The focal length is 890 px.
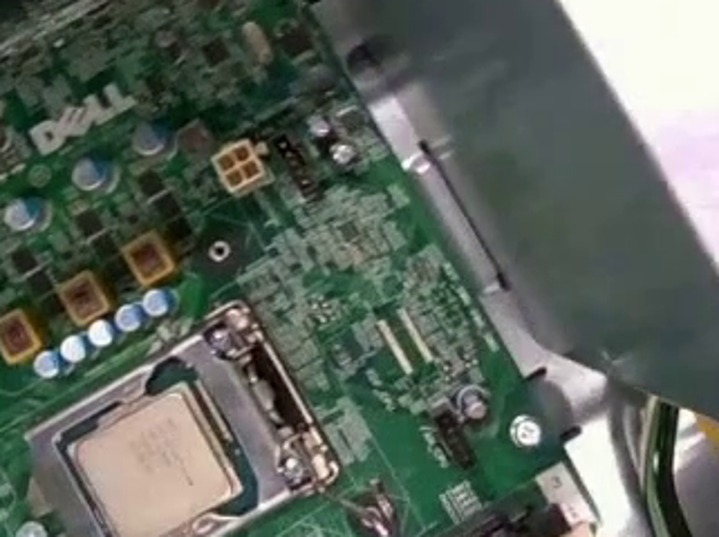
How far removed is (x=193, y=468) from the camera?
0.215 metres

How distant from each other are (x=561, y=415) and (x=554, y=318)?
5.3 centimetres

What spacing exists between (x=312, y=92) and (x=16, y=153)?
0.075 m

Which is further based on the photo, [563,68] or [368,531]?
[368,531]

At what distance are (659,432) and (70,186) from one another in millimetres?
156

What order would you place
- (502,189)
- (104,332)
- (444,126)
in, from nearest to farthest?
(502,189) → (444,126) → (104,332)

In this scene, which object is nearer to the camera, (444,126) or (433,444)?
(444,126)

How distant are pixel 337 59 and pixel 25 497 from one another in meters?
0.133

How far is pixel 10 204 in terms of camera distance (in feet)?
0.715

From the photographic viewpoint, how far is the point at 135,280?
0.222m

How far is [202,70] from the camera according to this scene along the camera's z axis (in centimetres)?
22.4

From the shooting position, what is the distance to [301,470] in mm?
220

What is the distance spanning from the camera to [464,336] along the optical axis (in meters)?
0.221

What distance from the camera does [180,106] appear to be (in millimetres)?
224

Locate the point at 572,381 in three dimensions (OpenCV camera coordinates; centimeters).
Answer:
(5.6, 2.9, 23.0)

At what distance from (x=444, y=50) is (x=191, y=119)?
10.0 cm

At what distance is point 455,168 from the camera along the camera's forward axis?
20.7 cm

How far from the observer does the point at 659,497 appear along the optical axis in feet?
0.698

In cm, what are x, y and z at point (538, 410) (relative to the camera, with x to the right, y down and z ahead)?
(4.5, 3.5, 22.0)

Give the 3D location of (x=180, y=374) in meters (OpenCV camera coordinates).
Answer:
(-0.043, 0.026, 0.220)

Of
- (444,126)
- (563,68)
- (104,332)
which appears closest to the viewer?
(563,68)

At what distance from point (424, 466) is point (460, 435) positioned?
0.039ft

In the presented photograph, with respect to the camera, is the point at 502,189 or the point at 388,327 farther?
the point at 388,327
